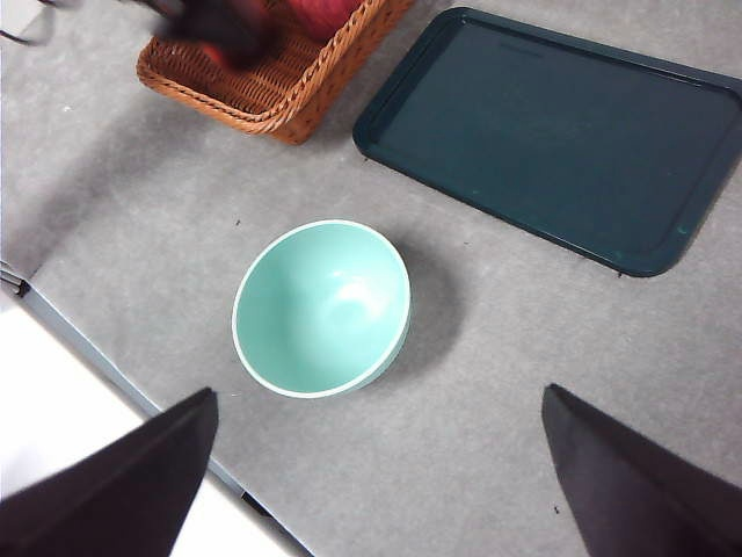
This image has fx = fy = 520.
Centering the tool tip on the dark teal tray seen at <601, 147> calls for a sideways translation of 157mm right.
The mint-green bowl seen at <320, 316> is located 267mm from the end effector's fingertips.
For the fingertips to be even with the dark teal tray seen at <601, 147>, the arm must advance 278mm.
